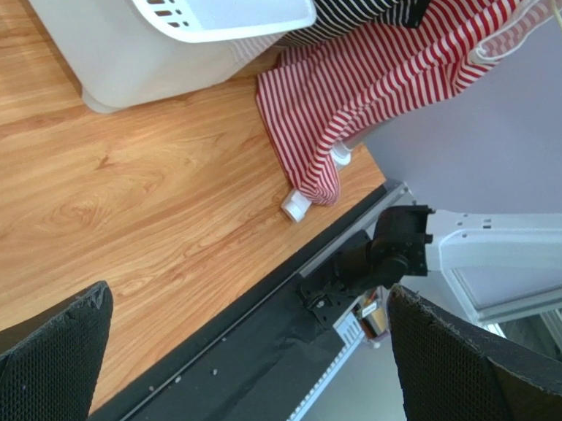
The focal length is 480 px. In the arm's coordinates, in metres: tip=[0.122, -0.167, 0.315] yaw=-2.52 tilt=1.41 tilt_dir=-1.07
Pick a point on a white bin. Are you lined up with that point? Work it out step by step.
White bin: at (158, 26)
Spot straight below the gripper: (9, 403)
Offset right in the image: about 0.010 m
Offset up in the image: about 0.273 m
Image right, in the arm's axes = (cos(yaw), sin(yaw)) = (cos(-2.52), sin(-2.52)) = (-0.813, -0.582)
Image up, in the arm's axes = (-sin(yaw), cos(yaw)) = (0.582, -0.813)
Move = offset right * image right + offset up * image up = 0.010 * (-0.813, -0.582) + 0.273 * (0.582, -0.813) = (0.151, -0.228) m
Goal = tip + move = (0.122, -0.167) + (0.151, -0.228) = (0.273, -0.395) m
Distance to move = sqrt(0.151^2 + (-0.228)^2) = 0.273 m
Lined up (within 0.02 m)? 0.273 >= 0.02, so no
